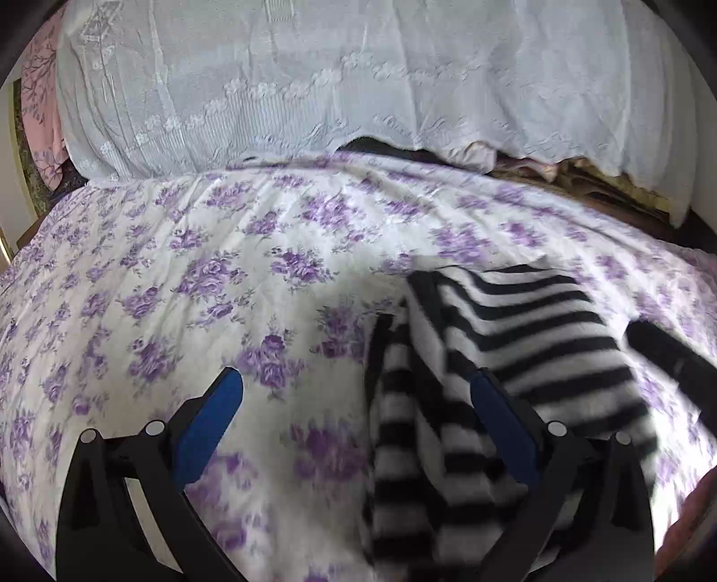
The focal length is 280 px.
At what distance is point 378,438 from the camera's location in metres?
0.12

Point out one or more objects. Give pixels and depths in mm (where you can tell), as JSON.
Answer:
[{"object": "floral bedsheet", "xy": [179, 287], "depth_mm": 227}, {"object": "white lace cloth", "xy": [314, 90]}, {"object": "small black-and-white striped garment", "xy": [516, 340], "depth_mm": 162}]

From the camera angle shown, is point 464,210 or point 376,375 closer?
point 376,375

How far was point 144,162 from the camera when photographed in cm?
46.3

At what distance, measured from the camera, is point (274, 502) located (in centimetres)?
11.7

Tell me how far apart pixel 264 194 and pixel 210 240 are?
102 mm

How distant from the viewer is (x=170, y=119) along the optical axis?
0.40 m

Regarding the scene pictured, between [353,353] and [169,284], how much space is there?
0.635 ft

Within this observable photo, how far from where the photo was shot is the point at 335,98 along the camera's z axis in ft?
1.34

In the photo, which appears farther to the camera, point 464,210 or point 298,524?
point 464,210

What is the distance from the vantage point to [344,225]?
304 mm

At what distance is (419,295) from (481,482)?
108mm

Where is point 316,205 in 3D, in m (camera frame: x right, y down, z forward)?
(-0.048, -0.109, 0.322)

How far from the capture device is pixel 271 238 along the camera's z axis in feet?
0.90

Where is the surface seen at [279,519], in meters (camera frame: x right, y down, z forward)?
(-0.042, 0.124, 0.110)

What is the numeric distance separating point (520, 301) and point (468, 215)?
16.2 cm

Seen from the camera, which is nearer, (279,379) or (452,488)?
(452,488)

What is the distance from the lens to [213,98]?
388 millimetres
